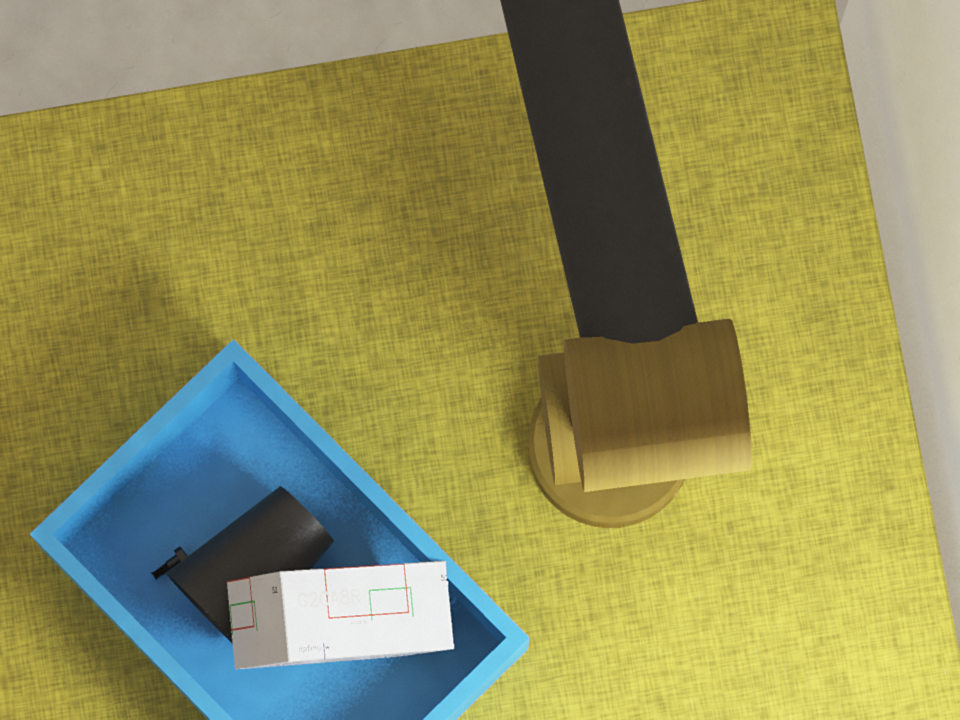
Operator: i need the depth for the cup at (250, 553)
(in m)
Robot: 2.97 m from the camera.
Operator: The point at (221, 443) to the cup at (250, 553), how far in m?
Robot: approx 0.12 m
Operator: Who is nearer to the camera, the point at (547, 185) or the box at (339, 614)?
Robot: The point at (547, 185), by the look of it.
Operator: The bolt at (170, 563): less than 1 m from camera? Answer yes or no.
Robot: no
Operator: From the camera, how far is the point at (221, 443) in m?
Robot: I'd say 3.06 m.
Operator: Give me the depth of the point at (472, 301). (in m)
Robot: Looks like 3.08 m.
Operator: Q: distance between the box at (339, 614) and the bolt at (170, 563) in m?
Robot: Estimated: 0.17 m.
